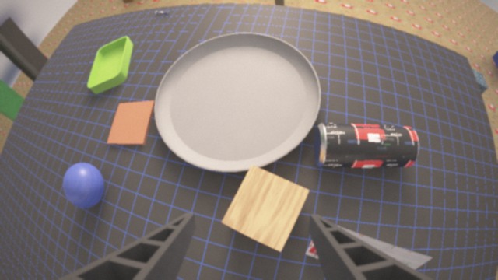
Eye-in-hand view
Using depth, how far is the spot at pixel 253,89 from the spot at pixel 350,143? approx. 16 centimeters
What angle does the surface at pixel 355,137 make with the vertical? approx. 90 deg
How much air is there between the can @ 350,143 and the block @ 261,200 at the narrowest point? approx. 4 centimeters
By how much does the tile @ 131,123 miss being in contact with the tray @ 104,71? approx. 6 centimeters
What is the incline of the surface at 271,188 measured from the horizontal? approx. 0 deg
